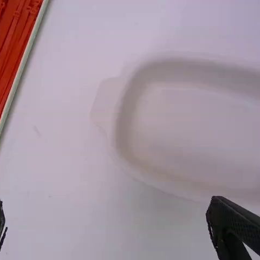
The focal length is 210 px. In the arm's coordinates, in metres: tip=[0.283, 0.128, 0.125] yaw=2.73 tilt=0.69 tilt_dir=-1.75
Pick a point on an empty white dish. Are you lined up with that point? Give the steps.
Empty white dish: at (192, 130)
Going straight down, the gripper lands at: (133, 191)
Error right in the picture ≈ 0.070 m
Error up in the picture ≈ 0.068 m
Picture right, in the arm's axes = (cos(yaw), sin(yaw)) = (cos(2.73), sin(2.73)) = (-0.916, 0.400)
Picture up, in the arm's axes = (-sin(yaw), cos(yaw)) = (-0.400, -0.916)
Move = error right × picture right + error up × picture up = 0.070 × (-0.916, 0.400) + 0.068 × (-0.400, -0.916) = (-0.091, -0.034) m
Goal = tip + move = (0.283, 0.128) + (-0.091, -0.034) = (0.192, 0.094) m
Distance to move = √((-0.091)² + (-0.034)²) = 0.097 m
Lined up (within 0.02 m)? 0.097 ≥ 0.02, so no
